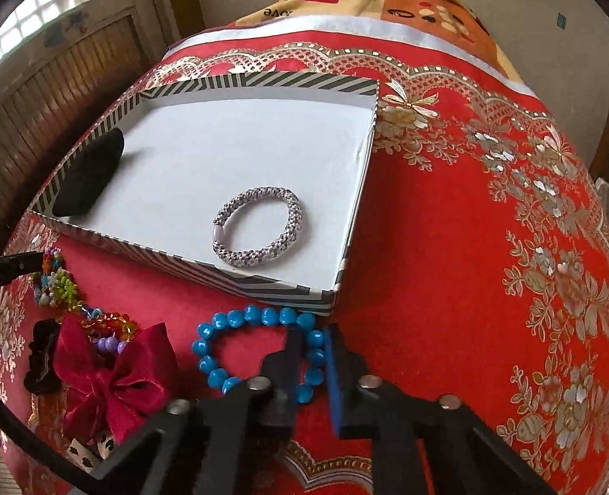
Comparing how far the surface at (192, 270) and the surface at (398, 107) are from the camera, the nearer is the surface at (192, 270).
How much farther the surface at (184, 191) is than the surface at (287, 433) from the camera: 128 millimetres.
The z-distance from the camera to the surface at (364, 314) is 132 millimetres.
